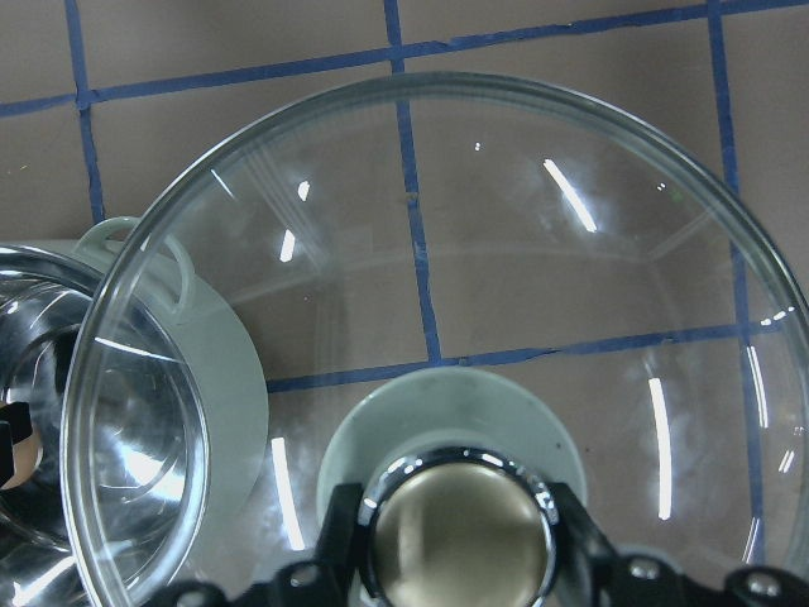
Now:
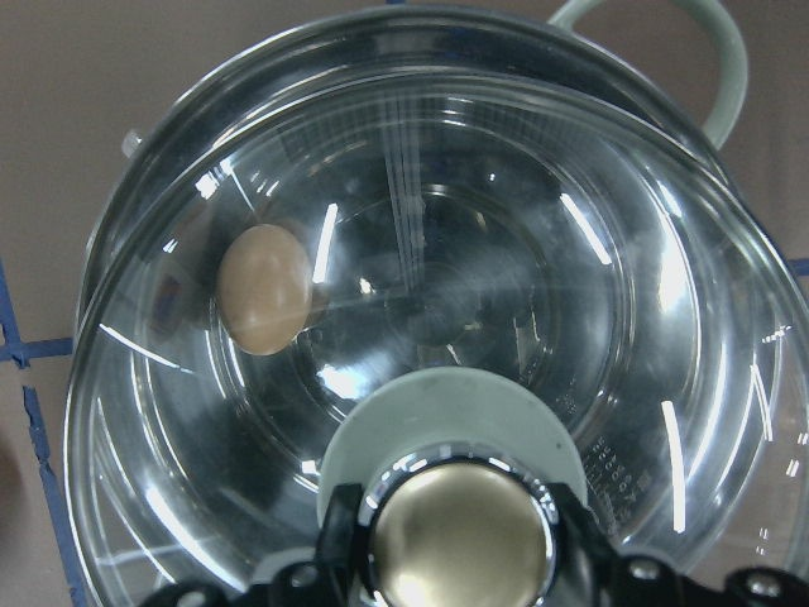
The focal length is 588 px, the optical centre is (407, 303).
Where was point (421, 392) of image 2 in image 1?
moved
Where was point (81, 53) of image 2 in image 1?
out of view
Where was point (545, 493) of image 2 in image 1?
moved
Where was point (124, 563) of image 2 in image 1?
out of view
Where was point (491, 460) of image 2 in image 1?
moved
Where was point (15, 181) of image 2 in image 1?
out of view
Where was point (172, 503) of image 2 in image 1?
out of view
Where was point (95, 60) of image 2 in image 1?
out of view
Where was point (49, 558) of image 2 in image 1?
out of view
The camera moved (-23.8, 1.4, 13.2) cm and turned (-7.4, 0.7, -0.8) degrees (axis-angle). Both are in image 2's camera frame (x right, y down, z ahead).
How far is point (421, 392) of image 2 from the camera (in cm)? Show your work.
Same point in image 1: it moved, so can't triangulate
Depth: about 15.7 cm
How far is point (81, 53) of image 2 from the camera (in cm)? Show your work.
Same point in image 1: out of view, so can't triangulate
Depth: about 31.0 cm
